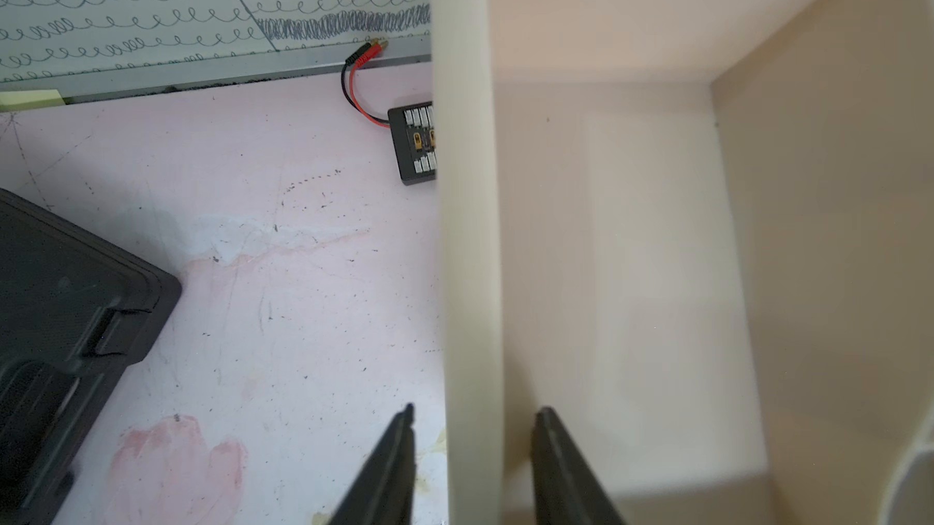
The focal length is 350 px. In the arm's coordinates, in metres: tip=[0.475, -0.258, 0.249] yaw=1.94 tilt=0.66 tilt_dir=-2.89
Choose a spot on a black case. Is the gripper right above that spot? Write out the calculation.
Black case: pixel (78, 303)
Where the gripper would land: (474, 432)
Offset right in the image ~ -0.261 m
Offset up in the image ~ 0.033 m
Image right, in the arm's axes = (cos(yaw), sin(yaw)) = (cos(1.94), sin(1.94)) = (-0.361, 0.933)
Image up, in the arm's axes = (-sin(yaw), cos(yaw)) = (-0.933, -0.361)
Move = offset right * image right + offset up * image up = -0.261 * (-0.361, 0.933) + 0.033 * (-0.933, -0.361) = (0.063, -0.255) m
New position = tip + move = (0.475, -0.258) + (0.063, -0.255) = (0.538, -0.513) m
Distance to move = sqrt(0.063**2 + (-0.255)**2) = 0.263 m
Lined up (within 0.02 m)? 0.263 >= 0.02, so no
